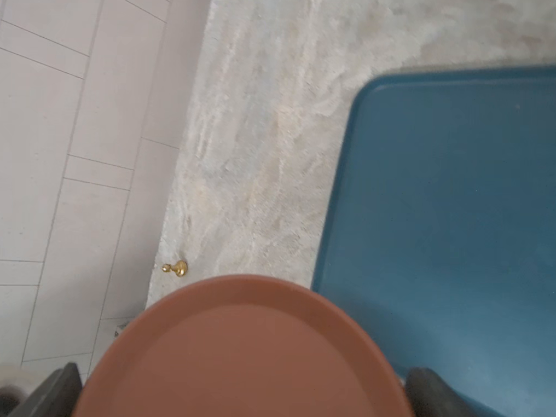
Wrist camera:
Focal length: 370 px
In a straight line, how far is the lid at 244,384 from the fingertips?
The distance from the fingertips to the lid at 244,384 is 1.1 cm.

